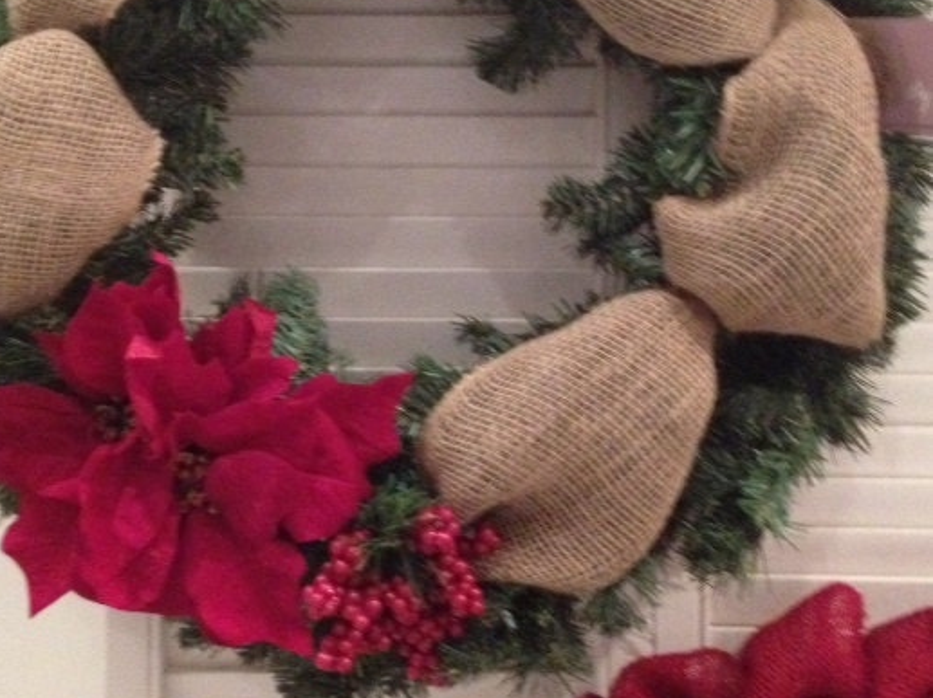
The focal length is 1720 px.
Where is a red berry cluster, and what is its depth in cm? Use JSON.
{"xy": [397, 599], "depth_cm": 83.6}
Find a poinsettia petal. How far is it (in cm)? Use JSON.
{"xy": [277, 437], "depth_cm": 82.0}
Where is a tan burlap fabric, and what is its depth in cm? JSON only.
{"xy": [793, 193], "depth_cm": 84.2}
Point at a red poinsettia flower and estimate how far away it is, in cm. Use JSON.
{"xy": [175, 462], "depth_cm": 82.9}
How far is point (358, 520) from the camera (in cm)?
85.6
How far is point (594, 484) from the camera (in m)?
0.85
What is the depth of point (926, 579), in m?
0.98
